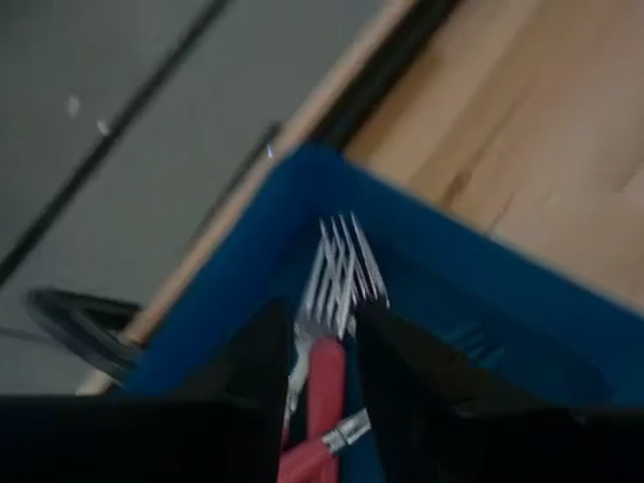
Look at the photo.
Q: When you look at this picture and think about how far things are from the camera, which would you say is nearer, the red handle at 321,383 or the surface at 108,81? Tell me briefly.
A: The red handle at 321,383, it seems.
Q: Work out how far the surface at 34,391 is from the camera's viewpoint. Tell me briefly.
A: The camera is 119.5 centimeters from the surface at 34,391.
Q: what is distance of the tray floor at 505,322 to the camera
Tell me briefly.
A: I'd say 21.6 centimeters.
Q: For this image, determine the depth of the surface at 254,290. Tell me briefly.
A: I'd say 23.6 centimeters.
